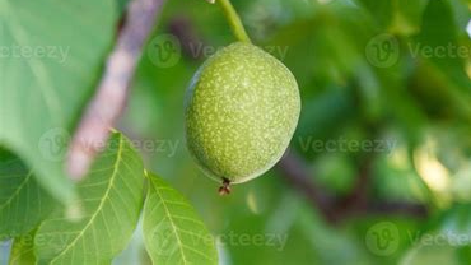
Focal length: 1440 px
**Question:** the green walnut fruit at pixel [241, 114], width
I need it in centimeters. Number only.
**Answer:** 3.8

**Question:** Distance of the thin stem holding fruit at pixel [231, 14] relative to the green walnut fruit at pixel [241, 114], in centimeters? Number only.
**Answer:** 4.2

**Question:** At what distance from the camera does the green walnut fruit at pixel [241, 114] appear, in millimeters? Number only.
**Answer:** 486

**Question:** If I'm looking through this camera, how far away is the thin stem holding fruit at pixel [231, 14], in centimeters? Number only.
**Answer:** 50.9

